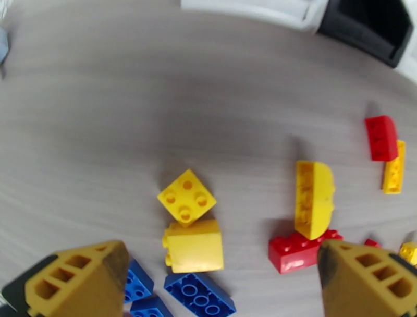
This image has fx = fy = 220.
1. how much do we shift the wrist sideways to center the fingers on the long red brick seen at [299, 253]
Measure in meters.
right 0.06 m
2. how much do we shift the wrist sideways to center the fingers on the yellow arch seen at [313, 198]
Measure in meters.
right 0.07 m
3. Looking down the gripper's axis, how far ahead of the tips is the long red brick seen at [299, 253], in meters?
0.04 m
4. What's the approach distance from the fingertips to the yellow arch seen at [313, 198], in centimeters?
6 cm
